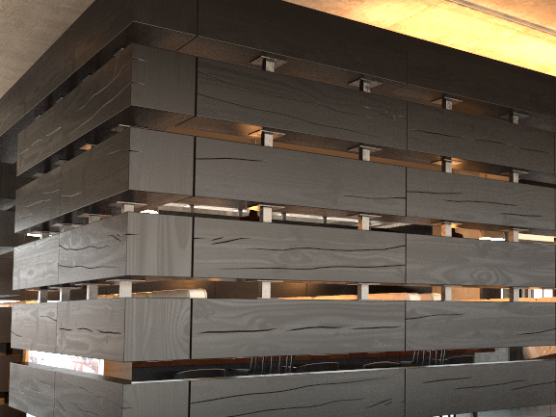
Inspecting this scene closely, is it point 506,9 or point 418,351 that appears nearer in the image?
point 418,351

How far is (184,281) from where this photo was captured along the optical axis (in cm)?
1010

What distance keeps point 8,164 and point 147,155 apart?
3.68 metres

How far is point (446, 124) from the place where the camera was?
15.7 feet

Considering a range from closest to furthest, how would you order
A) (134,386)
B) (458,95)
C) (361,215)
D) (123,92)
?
(134,386) → (123,92) → (361,215) → (458,95)

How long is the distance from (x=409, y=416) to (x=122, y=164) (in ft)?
6.54

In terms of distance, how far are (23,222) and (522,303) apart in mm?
3287

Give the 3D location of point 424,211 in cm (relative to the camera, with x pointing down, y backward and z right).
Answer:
(1, -465, 84)

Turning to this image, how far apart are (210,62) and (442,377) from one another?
2.13 meters

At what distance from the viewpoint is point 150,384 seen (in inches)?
153

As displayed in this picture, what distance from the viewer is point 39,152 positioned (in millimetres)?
5573

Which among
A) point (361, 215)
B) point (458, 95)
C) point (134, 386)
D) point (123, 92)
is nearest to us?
point (134, 386)

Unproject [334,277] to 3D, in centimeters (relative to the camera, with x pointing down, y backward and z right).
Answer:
(37, -435, 30)

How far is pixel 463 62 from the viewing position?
490cm

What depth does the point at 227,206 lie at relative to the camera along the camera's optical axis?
14.5ft

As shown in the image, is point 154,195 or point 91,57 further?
point 91,57

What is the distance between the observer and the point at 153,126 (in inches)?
174

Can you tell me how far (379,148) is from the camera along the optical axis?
183 inches

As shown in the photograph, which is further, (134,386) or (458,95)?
(458,95)

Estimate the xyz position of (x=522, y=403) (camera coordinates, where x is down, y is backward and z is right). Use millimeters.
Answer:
(1231, -4836, 1515)

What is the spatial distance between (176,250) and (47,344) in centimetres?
149

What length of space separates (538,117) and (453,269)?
131 cm

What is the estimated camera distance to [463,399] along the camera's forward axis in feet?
15.2
